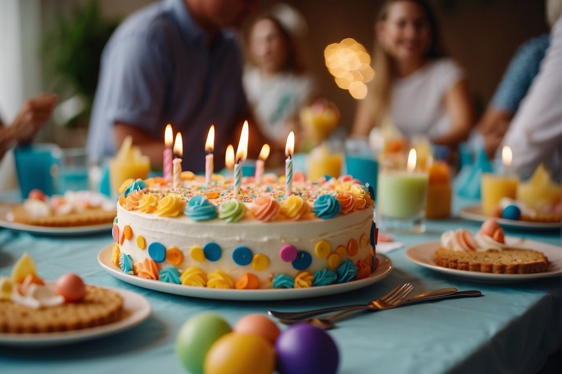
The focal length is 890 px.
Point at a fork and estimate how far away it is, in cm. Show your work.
Position in the image: (369, 305)
Opposite edges: (271, 315), (410, 292)
Size in the image = sqrt((410 - 271)^2 + (315 - 292)^2) = 141 px
True size: about 13.4 cm
Depth = focal length * true size / size in the image = 890 * 13.4 / 141 = 84.6 cm
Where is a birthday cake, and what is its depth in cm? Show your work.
Position in the image: (246, 232)
Opposite edges: (113, 230), (374, 234)
Size in the image = sqrt((374 - 113)^2 + (234 - 230)^2) = 261 px
True size: about 25.4 cm
Depth = focal length * true size / size in the image = 890 * 25.4 / 261 = 86.6 cm
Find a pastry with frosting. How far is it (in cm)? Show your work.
Position in the image: (487, 253)
Opposite edges: (437, 248), (548, 261)
Size in the image = sqrt((548 - 437)^2 + (261 - 248)^2) = 112 px
True size: about 12.2 cm
Depth = focal length * true size / size in the image = 890 * 12.2 / 112 = 96.9 cm
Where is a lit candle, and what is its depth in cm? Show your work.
Position in the image: (240, 159)
Opposite edges: (235, 197), (245, 120)
Size in the image = sqrt((245 - 235)^2 + (197 - 120)^2) = 78 px
True size: about 8.2 cm
Depth = focal length * true size / size in the image = 890 * 8.2 / 78 = 93.6 cm
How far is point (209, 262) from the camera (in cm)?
86.1
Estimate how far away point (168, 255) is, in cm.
87.1
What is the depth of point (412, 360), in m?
0.729
